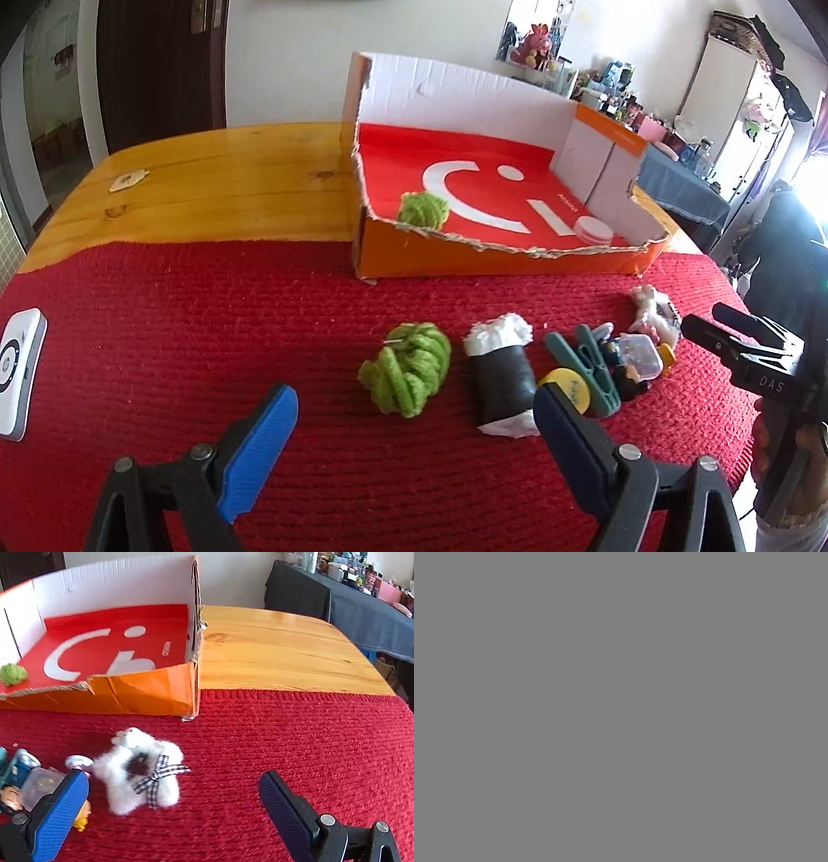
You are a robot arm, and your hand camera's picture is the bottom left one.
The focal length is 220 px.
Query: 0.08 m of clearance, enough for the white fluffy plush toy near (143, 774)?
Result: yes
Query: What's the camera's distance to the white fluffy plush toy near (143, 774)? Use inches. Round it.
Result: 5 in, roughly.
